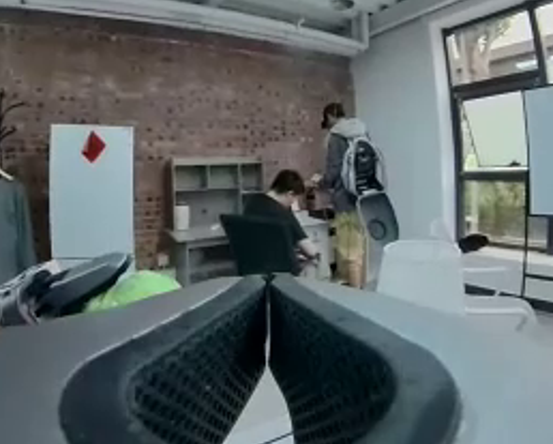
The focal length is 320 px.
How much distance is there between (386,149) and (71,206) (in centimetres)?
278.6

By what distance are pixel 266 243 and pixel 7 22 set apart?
7.995 feet

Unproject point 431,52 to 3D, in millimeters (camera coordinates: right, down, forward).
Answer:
(1433, -1437, 2477)

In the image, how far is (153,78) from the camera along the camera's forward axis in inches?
90.60

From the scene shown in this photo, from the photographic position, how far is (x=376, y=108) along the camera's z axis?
10.340ft

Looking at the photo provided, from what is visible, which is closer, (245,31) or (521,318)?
(521,318)

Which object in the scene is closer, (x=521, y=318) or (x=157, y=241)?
(x=521, y=318)

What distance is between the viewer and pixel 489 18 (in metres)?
2.147

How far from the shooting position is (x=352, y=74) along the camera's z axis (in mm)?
3314

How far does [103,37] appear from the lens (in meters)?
2.023

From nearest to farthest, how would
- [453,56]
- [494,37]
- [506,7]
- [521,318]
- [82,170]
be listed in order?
[521,318] → [82,170] → [506,7] → [494,37] → [453,56]

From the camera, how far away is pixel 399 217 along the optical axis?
10.470ft

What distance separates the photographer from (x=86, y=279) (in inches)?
9.58

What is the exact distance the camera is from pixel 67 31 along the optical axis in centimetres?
187.4

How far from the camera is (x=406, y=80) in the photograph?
9.080 ft

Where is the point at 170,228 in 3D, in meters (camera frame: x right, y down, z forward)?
(-0.857, 0.075, 2.629)

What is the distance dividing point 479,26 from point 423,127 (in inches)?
41.88

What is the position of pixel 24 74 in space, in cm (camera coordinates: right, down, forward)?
(-184.5, -94.5, 180.7)

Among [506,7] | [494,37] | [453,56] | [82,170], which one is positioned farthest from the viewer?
[453,56]

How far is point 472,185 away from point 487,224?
0.374 meters

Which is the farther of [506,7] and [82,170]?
[506,7]

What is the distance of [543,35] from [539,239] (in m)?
1.616

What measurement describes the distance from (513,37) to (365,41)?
1.390 meters
